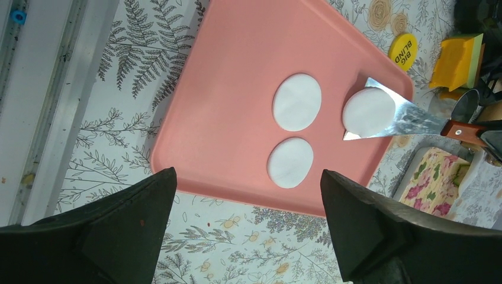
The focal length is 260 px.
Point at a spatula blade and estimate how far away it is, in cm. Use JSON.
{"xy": [417, 123], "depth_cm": 32.3}
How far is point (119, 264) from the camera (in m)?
0.086
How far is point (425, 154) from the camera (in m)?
0.436
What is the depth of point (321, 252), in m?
0.408
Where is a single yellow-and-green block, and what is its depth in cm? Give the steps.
Position in the image: (457, 61)
Edges: (450, 92), (464, 35)
Span in the image = √((464 − 450)² + (92 − 35)²) = 59 px
Physical span ≈ 7.6 cm
Depth = focal length × physical span ÷ span in the image = 260 × 7.6 ÷ 59 = 33.5 cm
